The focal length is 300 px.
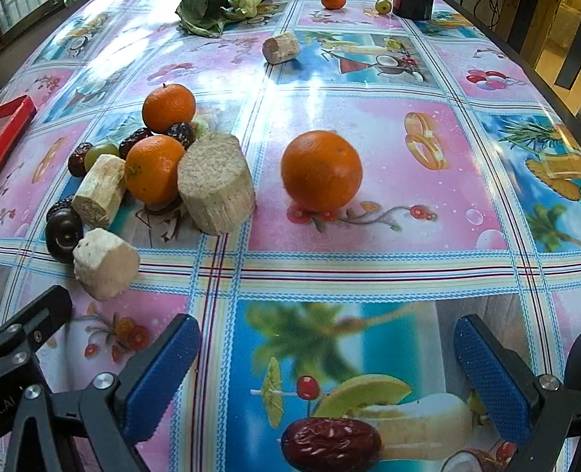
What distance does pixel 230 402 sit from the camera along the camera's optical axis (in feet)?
0.325

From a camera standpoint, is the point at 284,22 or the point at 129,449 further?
the point at 284,22

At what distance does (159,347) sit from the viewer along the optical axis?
0.084 meters

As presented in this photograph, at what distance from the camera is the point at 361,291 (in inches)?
4.66

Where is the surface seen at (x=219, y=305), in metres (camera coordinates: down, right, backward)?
(0.029, -0.030, -0.121)

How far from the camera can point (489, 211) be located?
0.432 ft

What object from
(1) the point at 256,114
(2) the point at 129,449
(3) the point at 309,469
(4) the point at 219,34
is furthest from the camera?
(4) the point at 219,34

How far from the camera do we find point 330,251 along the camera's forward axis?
0.424 feet

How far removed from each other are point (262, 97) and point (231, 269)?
13.3 centimetres

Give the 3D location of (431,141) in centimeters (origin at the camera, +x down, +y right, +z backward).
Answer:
(-5.8, 8.5, -16.1)

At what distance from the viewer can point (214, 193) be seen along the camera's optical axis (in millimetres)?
120

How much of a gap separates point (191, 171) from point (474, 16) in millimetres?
513

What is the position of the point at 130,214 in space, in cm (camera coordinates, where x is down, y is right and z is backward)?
(-1.2, -9.1, -15.1)

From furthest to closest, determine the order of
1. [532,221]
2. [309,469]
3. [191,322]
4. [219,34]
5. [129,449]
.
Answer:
[219,34]
[532,221]
[191,322]
[309,469]
[129,449]

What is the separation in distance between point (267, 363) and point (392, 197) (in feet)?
0.318

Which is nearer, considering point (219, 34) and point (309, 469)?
point (309, 469)

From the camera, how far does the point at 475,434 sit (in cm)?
7.9

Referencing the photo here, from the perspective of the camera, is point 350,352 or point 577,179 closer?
point 350,352

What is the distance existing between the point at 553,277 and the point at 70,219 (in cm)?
25.2

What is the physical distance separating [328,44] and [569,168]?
237 millimetres

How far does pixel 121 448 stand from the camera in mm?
44

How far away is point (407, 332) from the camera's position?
0.350 ft

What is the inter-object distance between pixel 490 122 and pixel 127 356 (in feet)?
0.860
